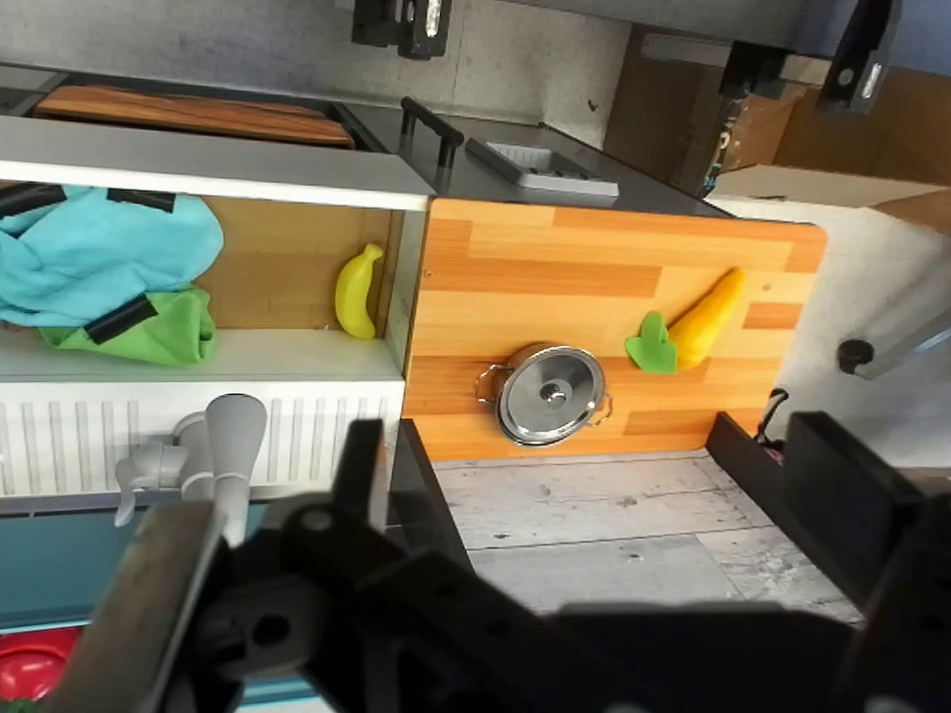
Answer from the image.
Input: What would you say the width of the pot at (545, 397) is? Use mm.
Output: 106 millimetres
